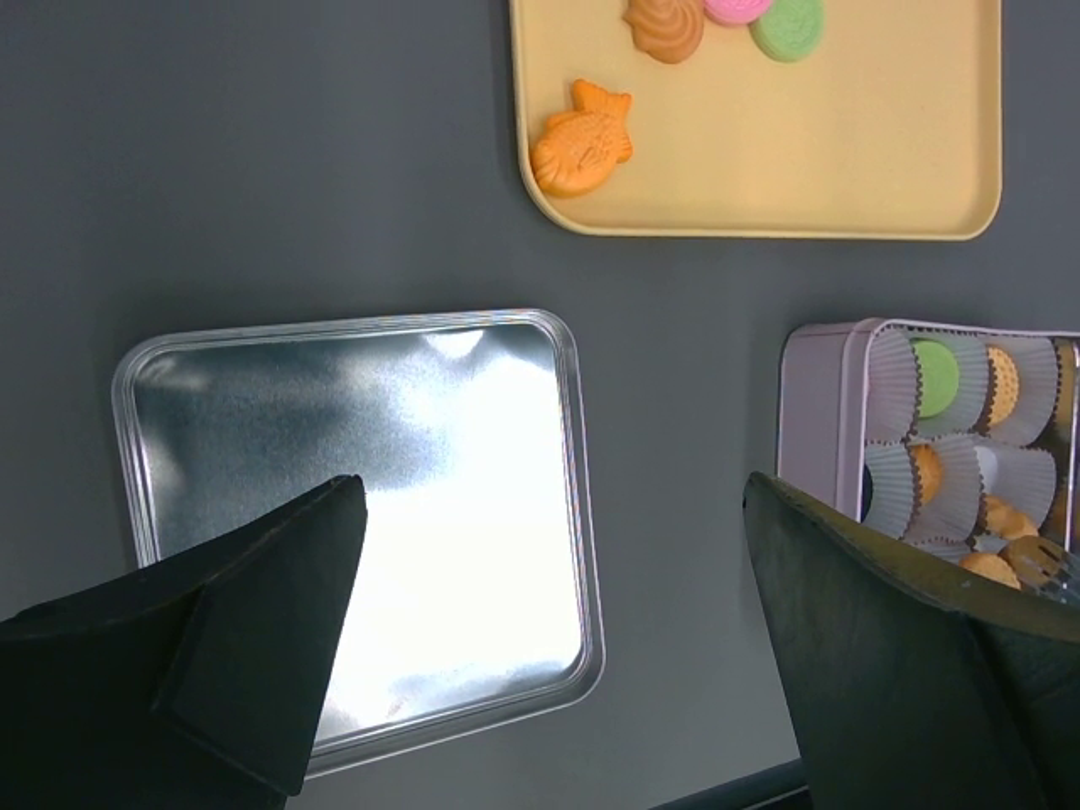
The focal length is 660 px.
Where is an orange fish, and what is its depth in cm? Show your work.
Position in the image: (583, 142)
Edges: (547, 121), (621, 161)
Size in pixels = √((621 - 547)² + (161 - 121)²) = 84 px
Real size ≈ 3.7 cm
Distance = focal length · real size / size in pixels = 660 · 3.7 / 84 = 29.1 cm
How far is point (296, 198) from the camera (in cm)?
26.4
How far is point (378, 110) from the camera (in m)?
0.273
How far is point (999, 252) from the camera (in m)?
0.416
